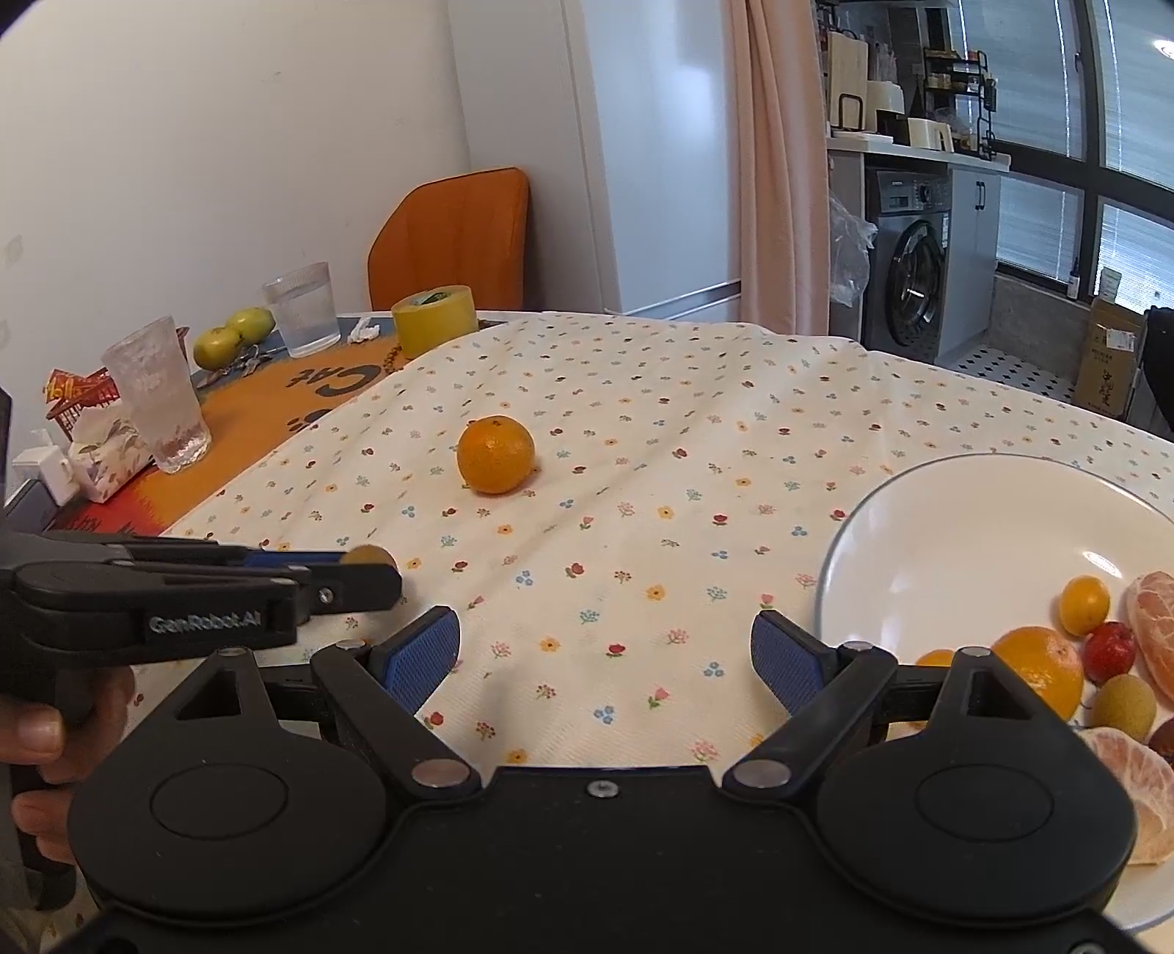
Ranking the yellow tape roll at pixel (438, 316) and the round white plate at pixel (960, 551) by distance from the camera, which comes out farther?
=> yellow tape roll
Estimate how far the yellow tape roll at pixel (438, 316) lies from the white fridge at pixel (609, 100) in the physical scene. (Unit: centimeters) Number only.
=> 59.0
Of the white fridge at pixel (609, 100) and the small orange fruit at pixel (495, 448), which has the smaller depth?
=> small orange fruit
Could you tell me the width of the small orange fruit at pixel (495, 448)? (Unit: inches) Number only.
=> 1.6
